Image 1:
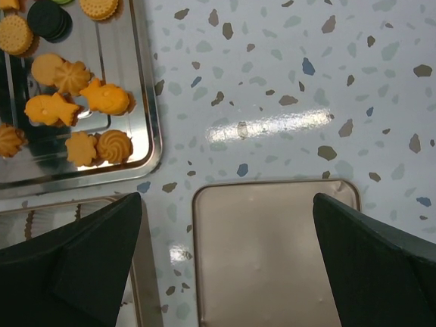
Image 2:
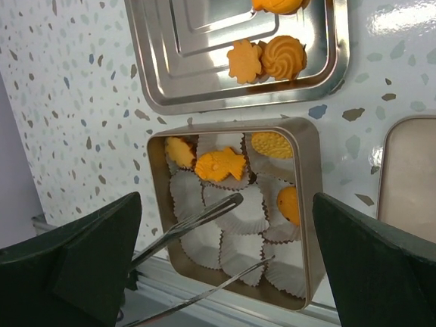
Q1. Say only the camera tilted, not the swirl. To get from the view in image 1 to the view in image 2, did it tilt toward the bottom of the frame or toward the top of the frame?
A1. toward the bottom of the frame

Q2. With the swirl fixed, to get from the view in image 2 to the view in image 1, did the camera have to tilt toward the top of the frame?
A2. yes

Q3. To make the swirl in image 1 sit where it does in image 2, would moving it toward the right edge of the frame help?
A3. yes

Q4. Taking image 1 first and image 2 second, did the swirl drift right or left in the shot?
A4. right

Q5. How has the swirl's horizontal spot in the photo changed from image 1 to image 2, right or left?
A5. right

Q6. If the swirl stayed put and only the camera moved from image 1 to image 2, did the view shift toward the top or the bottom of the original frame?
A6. the bottom

